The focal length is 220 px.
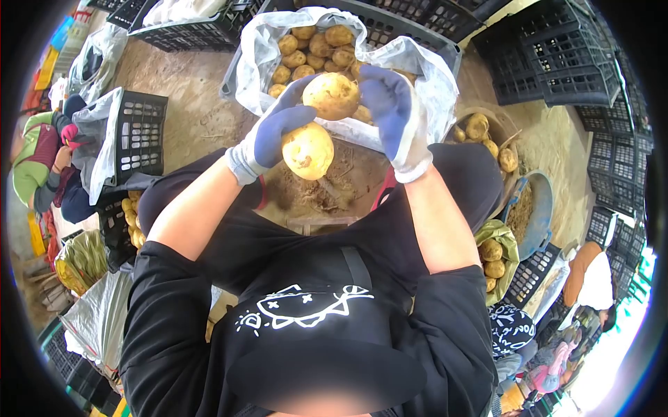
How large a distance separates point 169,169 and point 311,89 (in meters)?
0.80

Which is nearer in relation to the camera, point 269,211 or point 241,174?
point 241,174

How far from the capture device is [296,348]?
0.620ft

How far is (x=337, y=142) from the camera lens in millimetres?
683

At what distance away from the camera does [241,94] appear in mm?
375

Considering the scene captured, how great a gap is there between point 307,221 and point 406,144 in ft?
1.78

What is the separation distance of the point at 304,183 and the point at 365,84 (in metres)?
0.52

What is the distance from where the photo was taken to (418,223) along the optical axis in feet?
1.02

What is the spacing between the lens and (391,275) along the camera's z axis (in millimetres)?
407

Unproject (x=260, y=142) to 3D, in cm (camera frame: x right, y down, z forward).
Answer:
(-8.7, -7.2, 23.9)

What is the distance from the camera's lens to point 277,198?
732mm

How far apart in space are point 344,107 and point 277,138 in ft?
0.29

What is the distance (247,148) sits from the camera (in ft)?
0.83

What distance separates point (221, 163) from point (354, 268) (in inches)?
10.81

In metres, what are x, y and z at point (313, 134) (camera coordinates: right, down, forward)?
(-0.024, -0.080, 0.243)

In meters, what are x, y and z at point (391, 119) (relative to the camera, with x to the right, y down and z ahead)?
(0.064, -0.093, 0.219)

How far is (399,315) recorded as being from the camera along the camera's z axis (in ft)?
0.81

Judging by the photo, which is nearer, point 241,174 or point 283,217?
point 241,174

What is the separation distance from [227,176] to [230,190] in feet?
0.08

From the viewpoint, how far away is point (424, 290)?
11.78 inches
